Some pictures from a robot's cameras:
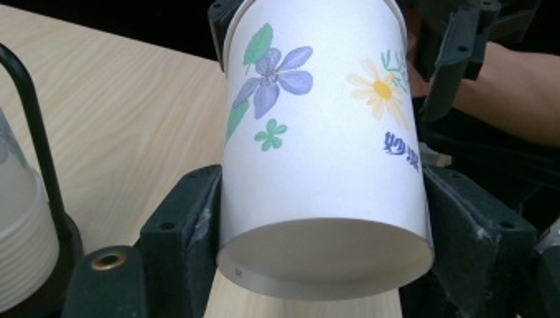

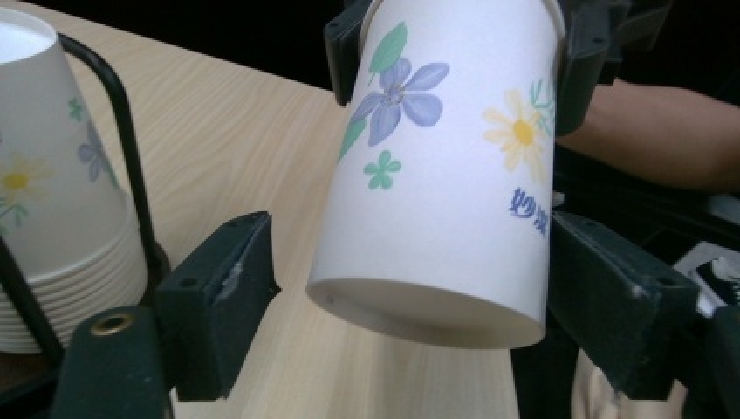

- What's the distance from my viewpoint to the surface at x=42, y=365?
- Maybe 7in.
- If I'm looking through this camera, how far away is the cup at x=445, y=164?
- The camera is 3in from the cup at x=445, y=164.
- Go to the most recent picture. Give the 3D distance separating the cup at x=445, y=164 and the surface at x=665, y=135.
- The distance is about 14in.
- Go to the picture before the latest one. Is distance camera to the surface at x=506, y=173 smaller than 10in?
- no
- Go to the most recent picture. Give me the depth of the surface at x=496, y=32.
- It's about 4in away.
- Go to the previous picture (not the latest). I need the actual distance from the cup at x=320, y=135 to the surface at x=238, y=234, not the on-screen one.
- My estimate is 1in.
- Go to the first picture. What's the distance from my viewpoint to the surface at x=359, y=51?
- Depth: 3in.
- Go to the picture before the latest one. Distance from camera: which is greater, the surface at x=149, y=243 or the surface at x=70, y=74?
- The surface at x=70, y=74 is the farther one.
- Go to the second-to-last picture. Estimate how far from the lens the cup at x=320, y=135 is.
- Close to 3in.
